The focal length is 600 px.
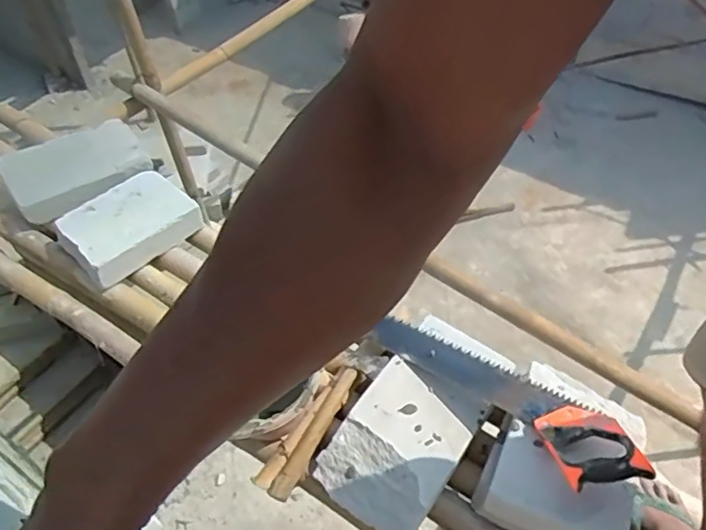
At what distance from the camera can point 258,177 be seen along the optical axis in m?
0.283

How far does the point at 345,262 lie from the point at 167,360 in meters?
0.098

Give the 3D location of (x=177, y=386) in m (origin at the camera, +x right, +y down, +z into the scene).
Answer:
(-0.084, 0.058, 0.286)

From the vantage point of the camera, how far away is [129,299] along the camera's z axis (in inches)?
48.91

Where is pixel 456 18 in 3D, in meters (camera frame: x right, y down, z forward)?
(0.036, -0.086, 0.207)

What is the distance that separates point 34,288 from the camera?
126.6 centimetres

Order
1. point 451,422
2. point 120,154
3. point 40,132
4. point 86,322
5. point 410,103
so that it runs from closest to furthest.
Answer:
1. point 410,103
2. point 451,422
3. point 86,322
4. point 120,154
5. point 40,132

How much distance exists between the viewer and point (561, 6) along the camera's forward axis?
208 millimetres

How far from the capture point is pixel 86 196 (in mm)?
1353

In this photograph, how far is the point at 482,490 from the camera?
38.32 inches

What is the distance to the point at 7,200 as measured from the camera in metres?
1.338

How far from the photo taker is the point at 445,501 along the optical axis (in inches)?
40.00

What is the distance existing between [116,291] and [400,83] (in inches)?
44.38

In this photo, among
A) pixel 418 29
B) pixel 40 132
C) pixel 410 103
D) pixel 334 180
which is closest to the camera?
pixel 418 29

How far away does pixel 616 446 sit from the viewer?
872 mm

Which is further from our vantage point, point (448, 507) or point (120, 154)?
point (120, 154)

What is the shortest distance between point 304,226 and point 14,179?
4.101 ft

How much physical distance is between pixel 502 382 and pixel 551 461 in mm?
157

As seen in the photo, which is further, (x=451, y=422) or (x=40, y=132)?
(x=40, y=132)

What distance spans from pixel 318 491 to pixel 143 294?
553mm

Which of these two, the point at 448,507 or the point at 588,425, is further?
the point at 448,507

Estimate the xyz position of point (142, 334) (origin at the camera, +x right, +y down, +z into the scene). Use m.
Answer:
(-0.446, 0.147, 1.262)

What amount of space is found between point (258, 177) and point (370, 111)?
0.208 ft
